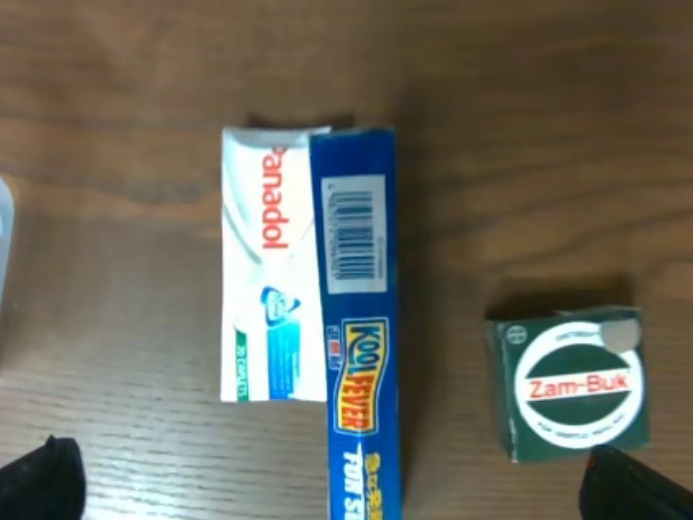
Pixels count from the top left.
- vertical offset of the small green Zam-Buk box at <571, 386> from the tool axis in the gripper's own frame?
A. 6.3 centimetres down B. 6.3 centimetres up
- A
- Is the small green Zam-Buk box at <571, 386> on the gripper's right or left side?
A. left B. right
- B
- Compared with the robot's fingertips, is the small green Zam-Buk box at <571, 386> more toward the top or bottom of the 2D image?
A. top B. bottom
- A
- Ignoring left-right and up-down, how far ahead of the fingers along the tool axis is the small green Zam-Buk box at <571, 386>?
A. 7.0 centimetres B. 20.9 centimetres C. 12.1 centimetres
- C
